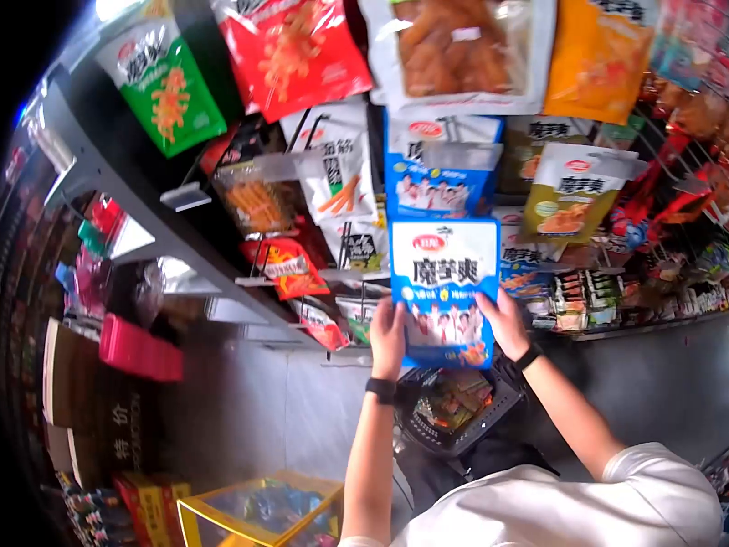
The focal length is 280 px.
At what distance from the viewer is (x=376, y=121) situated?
41.7cm

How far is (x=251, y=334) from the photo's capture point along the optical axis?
1504 millimetres

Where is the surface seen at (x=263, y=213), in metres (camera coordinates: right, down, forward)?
(-0.203, -0.119, 0.524)

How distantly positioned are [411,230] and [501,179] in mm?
311

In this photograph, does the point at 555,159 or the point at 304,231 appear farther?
the point at 304,231

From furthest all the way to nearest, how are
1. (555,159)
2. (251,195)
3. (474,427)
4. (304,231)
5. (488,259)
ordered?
(474,427) → (304,231) → (251,195) → (488,259) → (555,159)

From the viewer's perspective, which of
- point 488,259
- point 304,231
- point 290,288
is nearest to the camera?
point 488,259

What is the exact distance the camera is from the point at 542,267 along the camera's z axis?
0.614 meters

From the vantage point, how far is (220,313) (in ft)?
3.976

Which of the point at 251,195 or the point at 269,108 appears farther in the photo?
the point at 251,195

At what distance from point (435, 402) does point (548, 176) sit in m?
1.104

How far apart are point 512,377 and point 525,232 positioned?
267 millimetres

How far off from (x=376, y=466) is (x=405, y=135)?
48.0 cm

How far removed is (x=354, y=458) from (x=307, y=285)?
1.766 ft

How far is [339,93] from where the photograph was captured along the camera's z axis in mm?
295

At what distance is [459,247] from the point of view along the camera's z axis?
0.395m

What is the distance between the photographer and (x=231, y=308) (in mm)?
1226

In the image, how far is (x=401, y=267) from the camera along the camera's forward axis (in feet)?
1.397

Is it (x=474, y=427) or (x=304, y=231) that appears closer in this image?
(x=304, y=231)

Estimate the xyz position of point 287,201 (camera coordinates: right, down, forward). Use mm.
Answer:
(-165, -148, 559)

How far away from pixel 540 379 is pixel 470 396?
89.5cm

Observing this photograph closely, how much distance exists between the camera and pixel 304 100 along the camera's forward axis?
0.975 ft

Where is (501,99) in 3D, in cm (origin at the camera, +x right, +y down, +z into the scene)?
(14.3, -20.2, 24.5)
